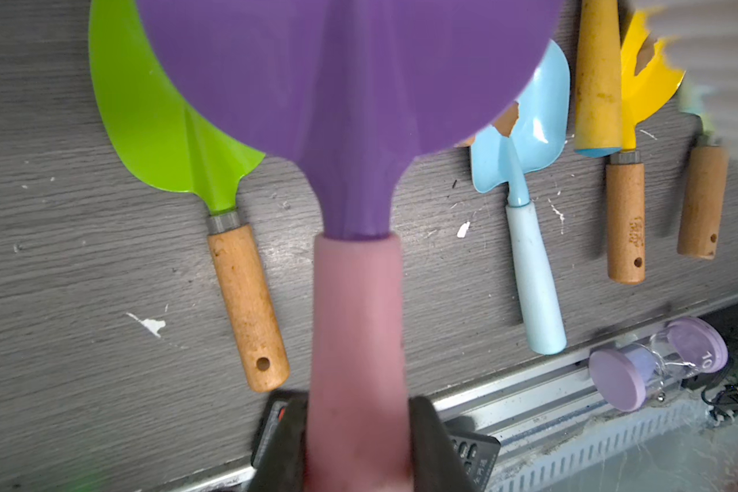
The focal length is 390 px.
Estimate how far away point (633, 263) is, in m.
0.267
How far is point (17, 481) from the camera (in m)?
0.199
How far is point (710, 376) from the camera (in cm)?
37.3
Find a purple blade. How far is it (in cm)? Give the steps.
Location: (351, 44)
Opposite edges: (157, 56), (540, 56)
Size in pixels = 540 - 157 = 383 px
Actual size ~ 6.8 cm
Distance from the camera = focal length * actual size / size in pixels = 390 * 6.8 / 383 = 6.9 cm
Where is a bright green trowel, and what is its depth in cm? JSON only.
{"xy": [175, 152], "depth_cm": 17.6}
